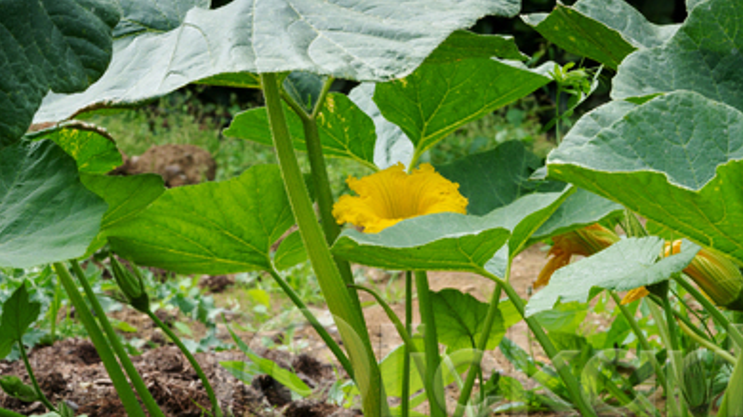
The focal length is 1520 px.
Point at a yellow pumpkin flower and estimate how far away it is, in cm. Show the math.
Pixel: (397, 197)
Endpoints: (334, 206), (458, 189)
Size in the image = sqrt((458 - 334)^2 + (206 - 189)^2) = 125 px
True size: about 12.5 cm
Distance = focal length * true size / size in the image = 1520 * 12.5 / 125 = 152.0 cm
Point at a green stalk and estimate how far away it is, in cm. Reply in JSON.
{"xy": [326, 267], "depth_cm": 141.5}
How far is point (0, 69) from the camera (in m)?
1.136
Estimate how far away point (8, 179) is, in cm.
137.9
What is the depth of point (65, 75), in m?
1.153
